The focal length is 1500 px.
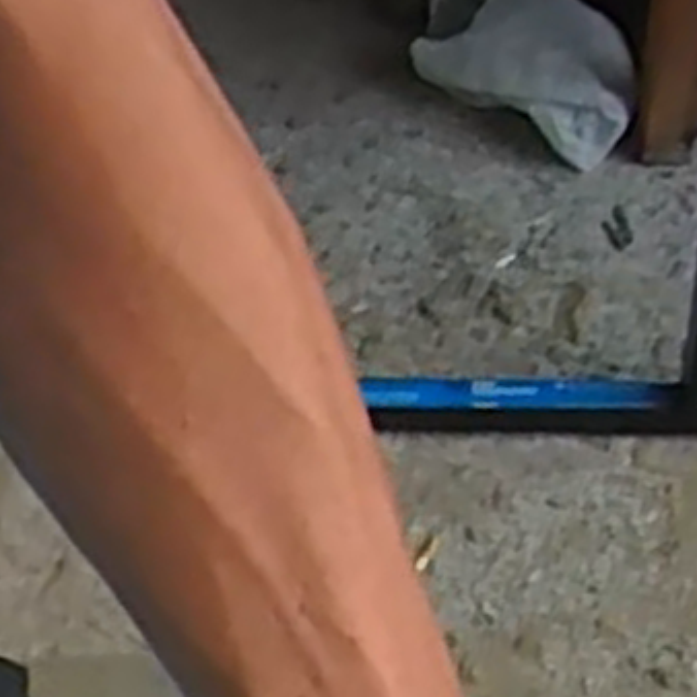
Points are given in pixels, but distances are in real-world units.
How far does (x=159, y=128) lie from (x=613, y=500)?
122.4 cm

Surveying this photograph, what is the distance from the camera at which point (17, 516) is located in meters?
1.437

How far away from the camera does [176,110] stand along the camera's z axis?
26.5cm

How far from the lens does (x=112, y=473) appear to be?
0.272 m

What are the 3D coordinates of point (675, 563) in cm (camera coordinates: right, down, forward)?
(30.4, 20.1, 138.8)

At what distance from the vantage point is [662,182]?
1735 mm

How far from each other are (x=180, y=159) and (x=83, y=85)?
2.0 centimetres

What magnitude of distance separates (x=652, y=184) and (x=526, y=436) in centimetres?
41.0

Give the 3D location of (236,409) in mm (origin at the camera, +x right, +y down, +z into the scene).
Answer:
(-19, 11, 267)

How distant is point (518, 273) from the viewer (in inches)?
64.59

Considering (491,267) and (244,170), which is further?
(491,267)

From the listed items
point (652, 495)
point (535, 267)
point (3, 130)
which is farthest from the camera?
point (535, 267)

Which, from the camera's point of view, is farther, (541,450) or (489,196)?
(489,196)

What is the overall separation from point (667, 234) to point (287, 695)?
4.876 feet

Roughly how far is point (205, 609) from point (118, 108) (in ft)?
0.289

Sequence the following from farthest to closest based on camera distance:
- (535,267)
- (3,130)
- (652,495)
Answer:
(535,267)
(652,495)
(3,130)

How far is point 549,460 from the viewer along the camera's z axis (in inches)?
58.03

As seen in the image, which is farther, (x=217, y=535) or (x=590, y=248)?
(x=590, y=248)

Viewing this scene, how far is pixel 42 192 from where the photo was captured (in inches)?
10.34

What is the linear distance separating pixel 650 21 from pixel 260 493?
151.9cm

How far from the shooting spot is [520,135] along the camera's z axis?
5.769 feet

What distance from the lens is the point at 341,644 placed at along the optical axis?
26.7cm

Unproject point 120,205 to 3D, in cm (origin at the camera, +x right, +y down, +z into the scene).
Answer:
(-3.9, -2.5, 26.1)
